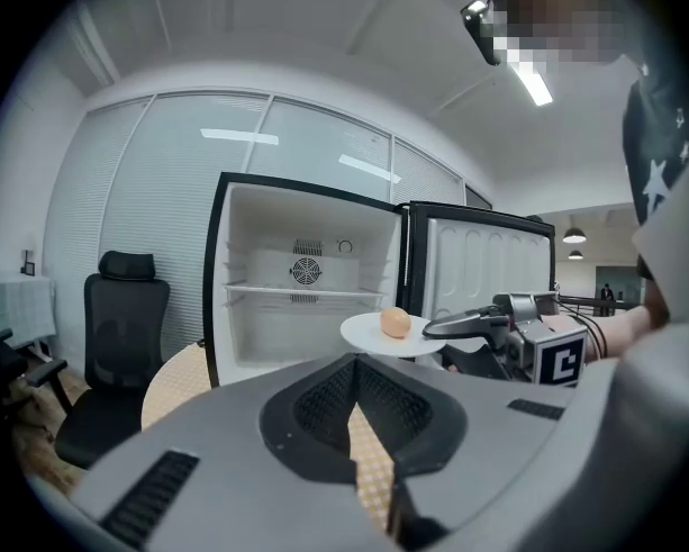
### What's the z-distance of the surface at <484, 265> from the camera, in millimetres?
311 millimetres

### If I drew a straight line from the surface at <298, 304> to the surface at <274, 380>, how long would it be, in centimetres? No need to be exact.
46 centimetres

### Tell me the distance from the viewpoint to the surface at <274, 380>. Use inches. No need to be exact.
3 inches

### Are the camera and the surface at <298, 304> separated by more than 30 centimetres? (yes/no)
Yes

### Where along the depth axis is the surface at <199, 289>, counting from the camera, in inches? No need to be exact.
33 inches

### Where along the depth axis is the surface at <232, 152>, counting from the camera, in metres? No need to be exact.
0.86 metres

